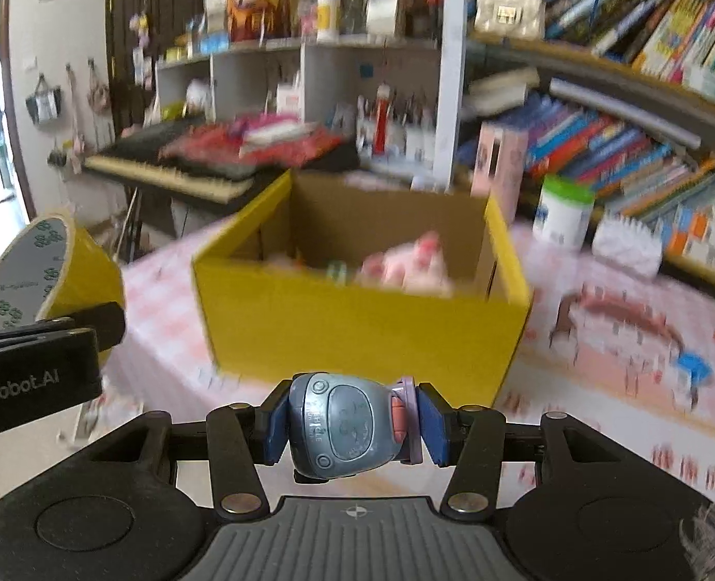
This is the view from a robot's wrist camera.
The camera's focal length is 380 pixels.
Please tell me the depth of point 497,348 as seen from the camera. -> I'd say 25.1 centimetres.
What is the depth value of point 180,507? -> It's 5.1 centimetres away.
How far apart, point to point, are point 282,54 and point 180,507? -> Just about 137.0 centimetres.
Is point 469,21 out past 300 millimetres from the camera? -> yes
